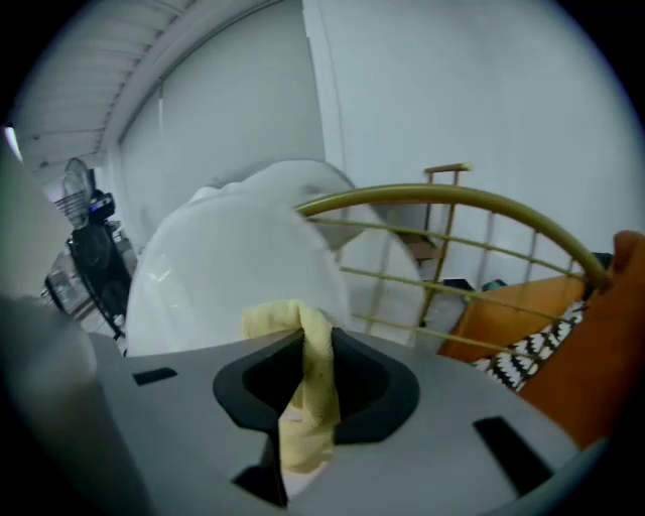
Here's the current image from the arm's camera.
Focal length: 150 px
Could you estimate how far the seat near x=227, y=272 is from the camera in centimetres?
13.4
Looking at this photo, is pixel x=245, y=136 farther from the camera than pixel x=233, y=230?
yes
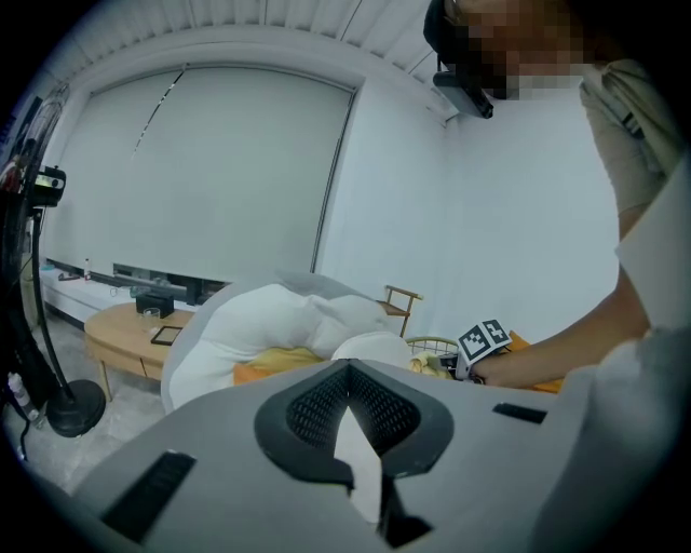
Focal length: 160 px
Could you estimate how far pixel x=336, y=345 is from the camera in centimetres?
47.4
Looking at this photo, is pixel x=375, y=329 farther from the camera than the big white beanbag near x=270, y=324?
yes
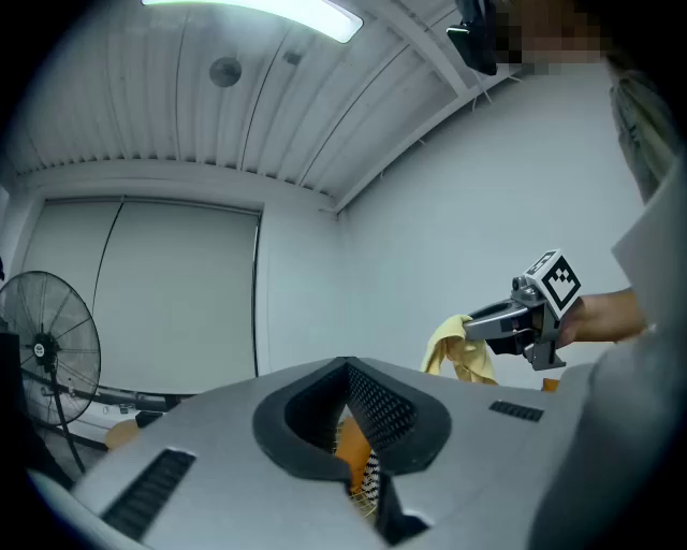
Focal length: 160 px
Could you estimate how far pixel x=251, y=183 is from the camera in centimetres?
159.4
Looking at this photo, is pixel x=210, y=331 farther from the camera than the cloth near x=456, y=349?
yes
